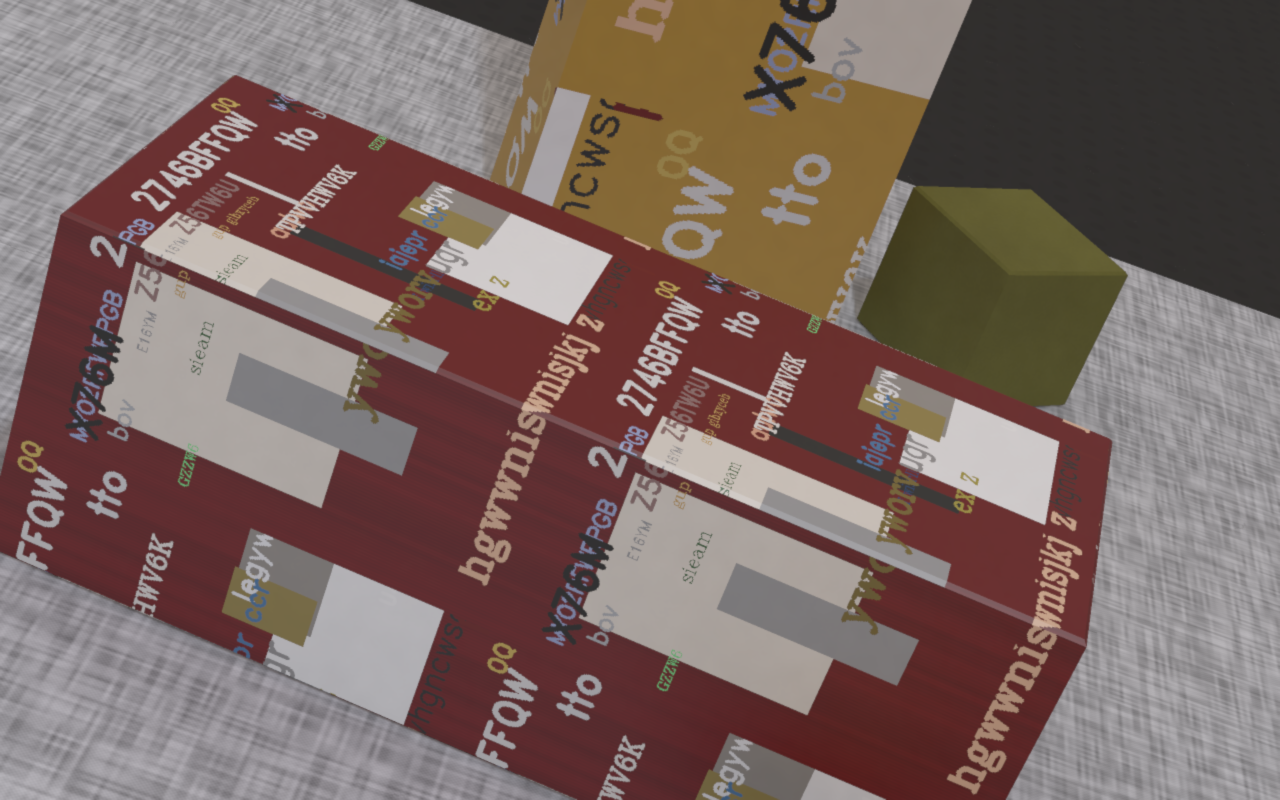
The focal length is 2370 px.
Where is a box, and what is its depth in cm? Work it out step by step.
Pixel: (539, 479)
Edges: (44, 287), (1054, 707)
Apparent span = sqrt((1054 - 44)^2 + (707 - 287)^2) = 1094 px
True span: about 18.7 cm
Distance = focal length * true span / apparent span = 2370 * 18.7 / 1094 = 40.5 cm
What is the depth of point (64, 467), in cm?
42.3
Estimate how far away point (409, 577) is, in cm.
41.6
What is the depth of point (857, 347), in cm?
45.5
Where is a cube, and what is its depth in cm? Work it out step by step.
Pixel: (993, 291)
Edges: (891, 238), (1101, 329)
Apparent span = sqrt((1101 - 891)^2 + (329 - 238)^2) = 229 px
True span: about 6.0 cm
Distance = focal length * true span / apparent span = 2370 * 6.0 / 229 = 62.1 cm
